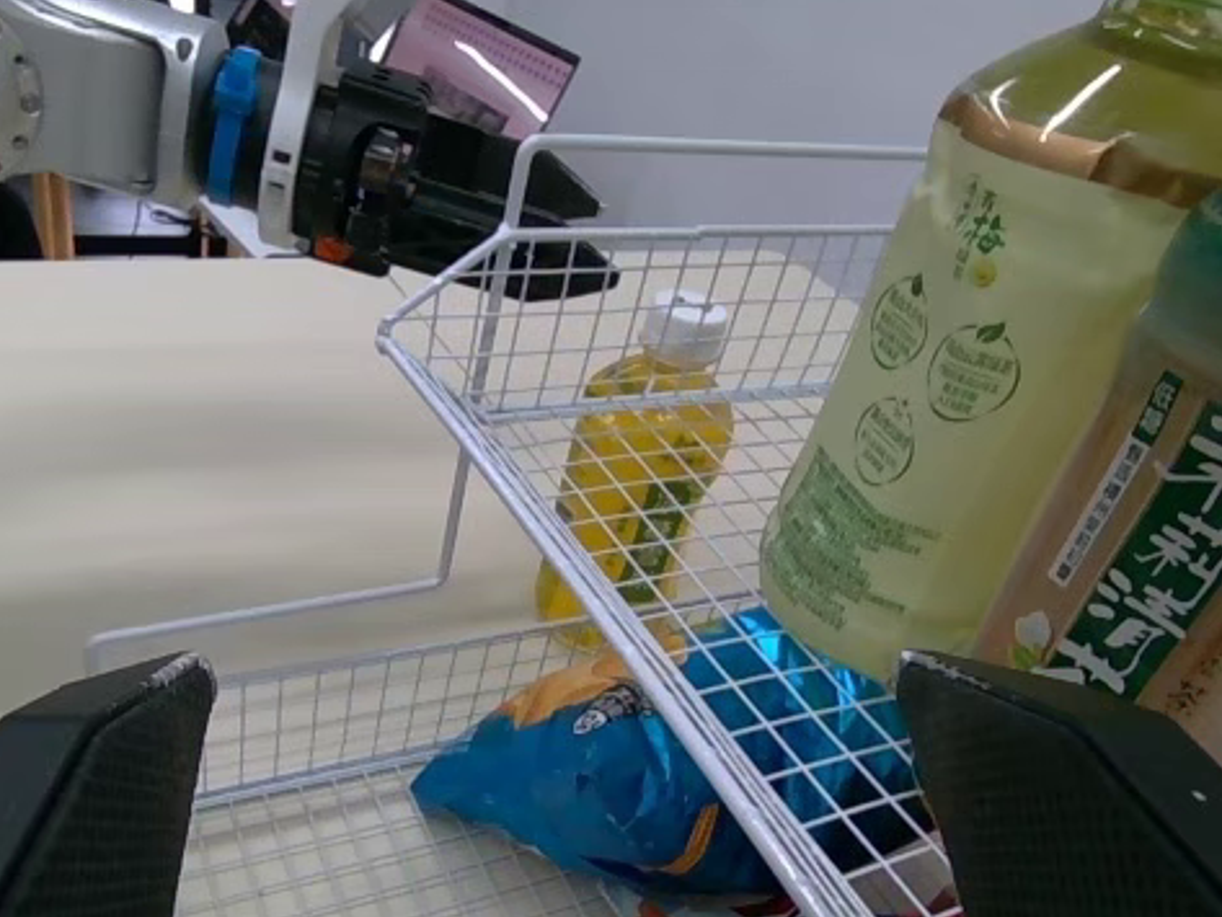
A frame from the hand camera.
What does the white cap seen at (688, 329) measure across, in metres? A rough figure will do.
Probably around 0.03 m.

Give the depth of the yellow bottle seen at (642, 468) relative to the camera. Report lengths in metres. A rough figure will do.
It's 0.37 m away.

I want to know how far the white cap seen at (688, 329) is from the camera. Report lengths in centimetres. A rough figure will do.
Depth: 36 cm.

